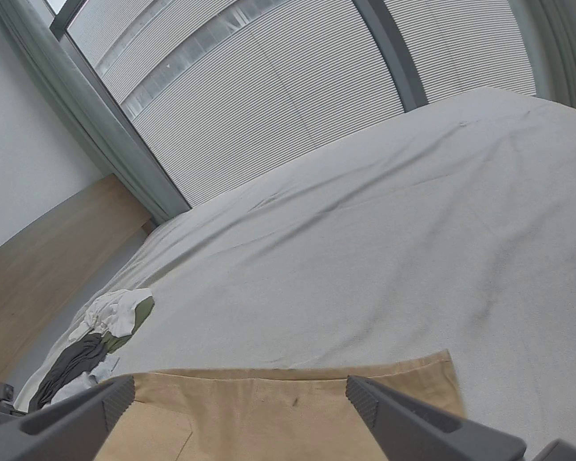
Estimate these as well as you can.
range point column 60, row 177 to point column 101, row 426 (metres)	1.518
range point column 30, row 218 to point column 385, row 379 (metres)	1.412
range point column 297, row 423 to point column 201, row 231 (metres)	0.737
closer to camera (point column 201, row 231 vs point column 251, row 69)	point column 201, row 231
